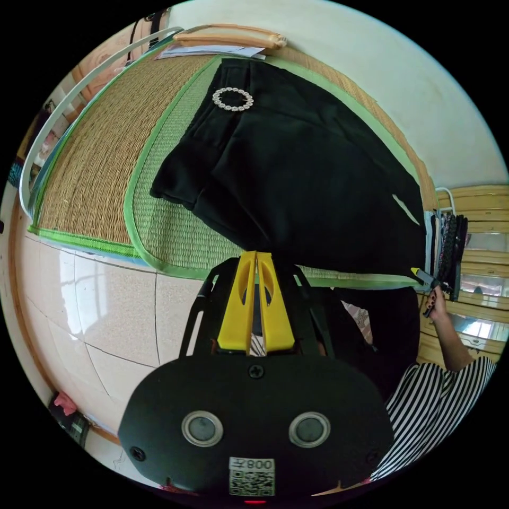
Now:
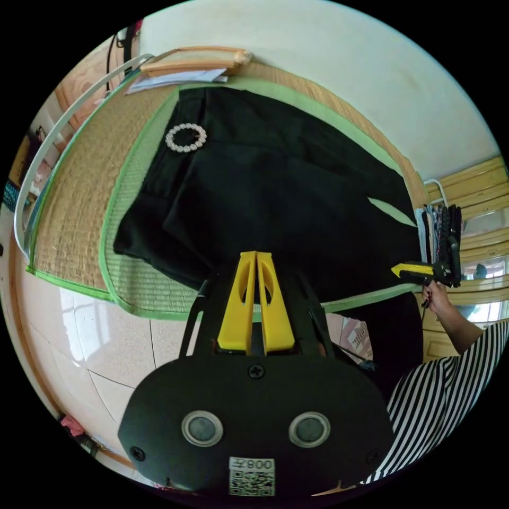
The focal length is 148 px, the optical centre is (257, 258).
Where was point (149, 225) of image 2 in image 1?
[197, 169]
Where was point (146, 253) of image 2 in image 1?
[191, 195]
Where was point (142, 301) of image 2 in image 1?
[174, 257]
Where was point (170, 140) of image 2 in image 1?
[217, 98]
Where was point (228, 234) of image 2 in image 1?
[275, 192]
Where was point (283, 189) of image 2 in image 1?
[324, 162]
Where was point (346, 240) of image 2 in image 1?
[370, 220]
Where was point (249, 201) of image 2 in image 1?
[295, 166]
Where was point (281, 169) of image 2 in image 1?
[322, 145]
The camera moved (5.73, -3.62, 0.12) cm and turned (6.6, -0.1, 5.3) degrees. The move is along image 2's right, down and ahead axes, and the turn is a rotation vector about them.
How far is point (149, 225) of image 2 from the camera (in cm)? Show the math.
Same point in image 1: (197, 169)
Lens distortion: too large to triangulate
Depth by eye ~ 15.3 cm
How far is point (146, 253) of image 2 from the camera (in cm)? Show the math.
Same point in image 1: (191, 195)
Lens distortion: too large to triangulate
Depth by eye ~ 15.2 cm
